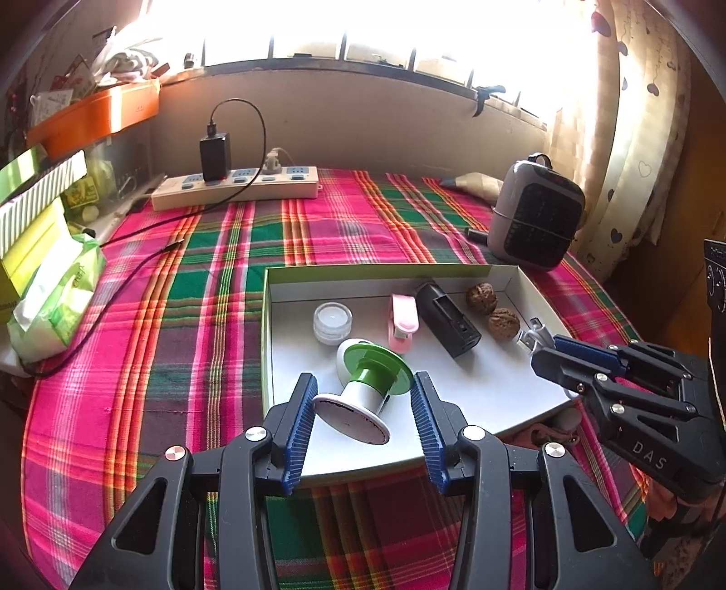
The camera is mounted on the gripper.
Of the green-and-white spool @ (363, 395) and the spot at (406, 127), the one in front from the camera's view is the green-and-white spool @ (363, 395).
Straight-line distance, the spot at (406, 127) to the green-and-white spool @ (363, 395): 56.6 centimeters.
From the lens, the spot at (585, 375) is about 11.4 centimeters away.
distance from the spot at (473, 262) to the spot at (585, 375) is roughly 21.9 centimeters
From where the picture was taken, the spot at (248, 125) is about 42.3 centimeters away.
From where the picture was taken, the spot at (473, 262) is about 31.2 centimeters away.
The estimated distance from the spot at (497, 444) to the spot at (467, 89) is 64.9 centimeters.
